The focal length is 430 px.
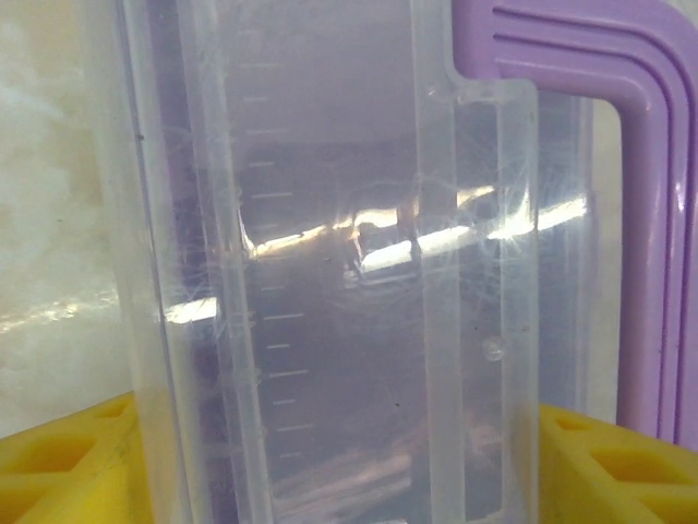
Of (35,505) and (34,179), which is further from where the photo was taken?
(34,179)

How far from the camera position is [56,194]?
17.4 cm

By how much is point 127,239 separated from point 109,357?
2.10 inches

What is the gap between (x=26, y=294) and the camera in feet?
0.57

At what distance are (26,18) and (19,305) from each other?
0.370 ft

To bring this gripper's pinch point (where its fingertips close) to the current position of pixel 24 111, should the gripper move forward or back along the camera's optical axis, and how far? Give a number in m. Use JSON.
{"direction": "forward", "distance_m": 0.074}

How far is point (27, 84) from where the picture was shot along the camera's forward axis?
16.6 cm

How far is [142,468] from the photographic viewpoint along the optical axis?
75 mm

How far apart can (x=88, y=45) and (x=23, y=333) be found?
12.1 centimetres

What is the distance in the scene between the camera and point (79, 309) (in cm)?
18.2

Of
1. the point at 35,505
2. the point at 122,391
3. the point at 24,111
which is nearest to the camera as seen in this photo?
the point at 35,505

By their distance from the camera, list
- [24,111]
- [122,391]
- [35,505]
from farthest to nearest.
1. [122,391]
2. [24,111]
3. [35,505]

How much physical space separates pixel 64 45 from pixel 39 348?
124 millimetres

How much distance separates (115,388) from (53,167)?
0.10 m

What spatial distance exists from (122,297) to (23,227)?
0.153 ft

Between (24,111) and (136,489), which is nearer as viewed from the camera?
(136,489)

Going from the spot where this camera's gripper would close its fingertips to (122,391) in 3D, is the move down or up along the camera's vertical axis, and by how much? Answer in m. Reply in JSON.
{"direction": "down", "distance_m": 0.022}

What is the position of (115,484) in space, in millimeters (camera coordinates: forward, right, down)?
(59, -31, 30)

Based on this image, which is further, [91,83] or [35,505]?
[91,83]

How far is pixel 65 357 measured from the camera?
0.599ft

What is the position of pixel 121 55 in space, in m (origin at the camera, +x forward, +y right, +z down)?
(0.162, -0.084, -0.080)

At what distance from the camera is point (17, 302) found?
0.17m

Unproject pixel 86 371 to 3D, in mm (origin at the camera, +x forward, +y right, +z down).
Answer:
(185, -111, 46)

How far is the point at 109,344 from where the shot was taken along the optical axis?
0.19 metres

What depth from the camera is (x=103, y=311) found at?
0.18 m

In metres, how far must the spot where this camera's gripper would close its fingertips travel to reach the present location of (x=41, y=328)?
0.15

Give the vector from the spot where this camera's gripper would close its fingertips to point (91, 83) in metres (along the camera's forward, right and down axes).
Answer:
(0.078, -0.102, -0.108)
